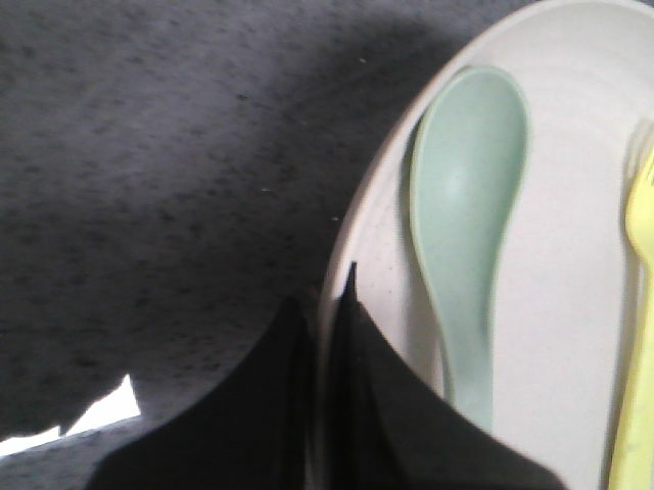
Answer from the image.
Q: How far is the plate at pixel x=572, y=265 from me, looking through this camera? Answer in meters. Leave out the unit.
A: 0.19
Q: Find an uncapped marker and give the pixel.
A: Not in view
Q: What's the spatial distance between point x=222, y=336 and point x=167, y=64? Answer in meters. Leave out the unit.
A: 0.10
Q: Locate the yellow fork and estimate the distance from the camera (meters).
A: x=639, y=307, 0.22 m
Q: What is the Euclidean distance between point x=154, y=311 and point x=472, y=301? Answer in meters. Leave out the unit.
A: 0.11
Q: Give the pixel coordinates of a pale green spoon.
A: x=465, y=214
